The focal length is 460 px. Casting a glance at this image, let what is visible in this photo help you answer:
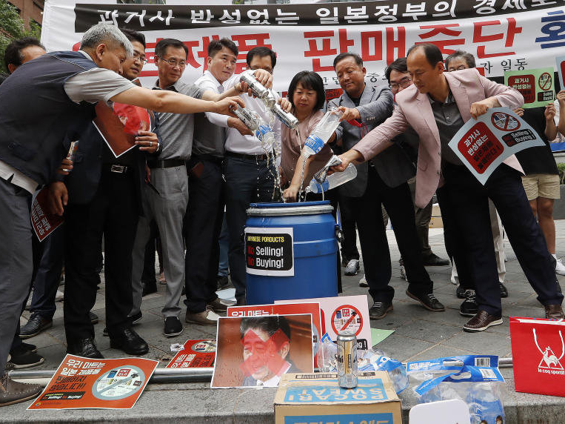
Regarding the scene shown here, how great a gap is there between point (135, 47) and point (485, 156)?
2.42 m

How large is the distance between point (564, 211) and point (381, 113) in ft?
30.6

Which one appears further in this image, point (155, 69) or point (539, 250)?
point (155, 69)

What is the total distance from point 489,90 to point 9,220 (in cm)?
289

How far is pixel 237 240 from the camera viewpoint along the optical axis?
341cm

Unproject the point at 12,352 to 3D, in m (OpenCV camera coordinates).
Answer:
(-1.58, 0.82, 2.63)

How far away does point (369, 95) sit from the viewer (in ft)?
11.5

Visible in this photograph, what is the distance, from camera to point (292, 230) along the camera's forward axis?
2.55m

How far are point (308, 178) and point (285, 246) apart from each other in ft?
2.86

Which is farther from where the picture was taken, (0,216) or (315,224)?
(315,224)

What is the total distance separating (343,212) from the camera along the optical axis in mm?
5273

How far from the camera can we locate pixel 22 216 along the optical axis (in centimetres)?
213

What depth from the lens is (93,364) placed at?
2.33 meters

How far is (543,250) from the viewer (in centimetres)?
296

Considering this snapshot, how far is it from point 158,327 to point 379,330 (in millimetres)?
1560

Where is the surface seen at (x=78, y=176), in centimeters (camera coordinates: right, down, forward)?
(-113, -20, 252)

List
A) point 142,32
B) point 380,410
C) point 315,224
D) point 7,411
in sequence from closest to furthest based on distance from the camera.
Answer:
point 380,410 < point 7,411 < point 315,224 < point 142,32

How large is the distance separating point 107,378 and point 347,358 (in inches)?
47.2

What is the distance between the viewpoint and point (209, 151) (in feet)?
10.8

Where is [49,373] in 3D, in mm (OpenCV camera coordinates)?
(-1171, 815, 2270)

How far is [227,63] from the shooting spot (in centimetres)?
358

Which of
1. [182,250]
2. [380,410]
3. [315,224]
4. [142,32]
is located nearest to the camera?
[380,410]

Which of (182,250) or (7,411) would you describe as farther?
(182,250)
